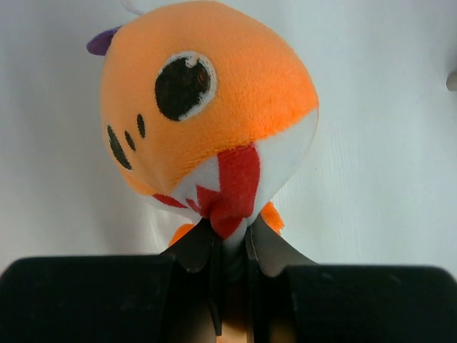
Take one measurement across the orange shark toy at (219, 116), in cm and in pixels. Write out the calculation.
True span ≈ 8.1 cm
Edges: (118, 167), (308, 73)
Span in pixels = √((308 - 118)² + (167 - 73)²) = 212 px
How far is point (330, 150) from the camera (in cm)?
32.0
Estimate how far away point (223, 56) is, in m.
0.087
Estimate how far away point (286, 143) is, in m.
0.093
